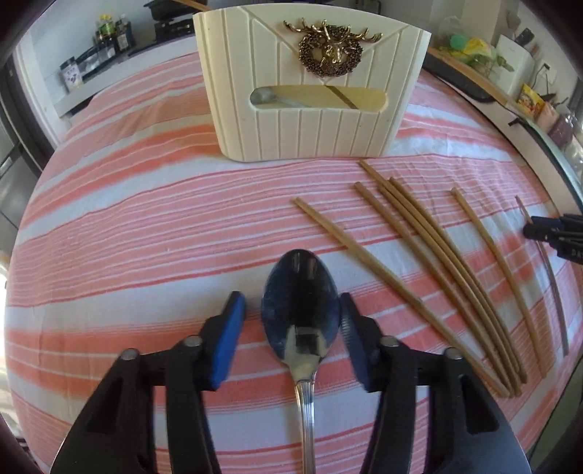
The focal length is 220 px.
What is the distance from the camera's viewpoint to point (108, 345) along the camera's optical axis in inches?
3.96

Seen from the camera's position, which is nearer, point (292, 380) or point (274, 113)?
point (292, 380)

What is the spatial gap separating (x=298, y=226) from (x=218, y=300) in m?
0.07

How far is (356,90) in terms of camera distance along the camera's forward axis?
0.12 meters

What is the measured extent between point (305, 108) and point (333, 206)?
72 mm

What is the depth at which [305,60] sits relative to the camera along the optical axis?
0.10m

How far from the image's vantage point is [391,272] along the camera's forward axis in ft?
0.42

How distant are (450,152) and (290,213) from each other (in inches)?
8.36

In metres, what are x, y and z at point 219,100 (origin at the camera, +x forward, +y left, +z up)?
(0.126, 0.047, 0.095)

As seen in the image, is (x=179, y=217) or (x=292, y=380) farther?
(x=179, y=217)

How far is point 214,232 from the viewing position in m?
0.14

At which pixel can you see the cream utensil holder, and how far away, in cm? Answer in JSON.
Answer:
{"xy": [313, 94], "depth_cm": 12.6}

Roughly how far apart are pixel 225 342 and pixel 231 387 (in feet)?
0.14

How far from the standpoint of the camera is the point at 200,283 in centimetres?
12.6

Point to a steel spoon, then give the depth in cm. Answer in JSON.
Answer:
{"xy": [300, 310], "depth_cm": 10.0}

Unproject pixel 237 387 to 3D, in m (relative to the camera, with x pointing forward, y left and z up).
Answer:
(0.099, 0.027, -0.078)

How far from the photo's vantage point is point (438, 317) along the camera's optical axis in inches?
4.53

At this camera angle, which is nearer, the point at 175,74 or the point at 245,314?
the point at 245,314

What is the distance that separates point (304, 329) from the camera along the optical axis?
97mm
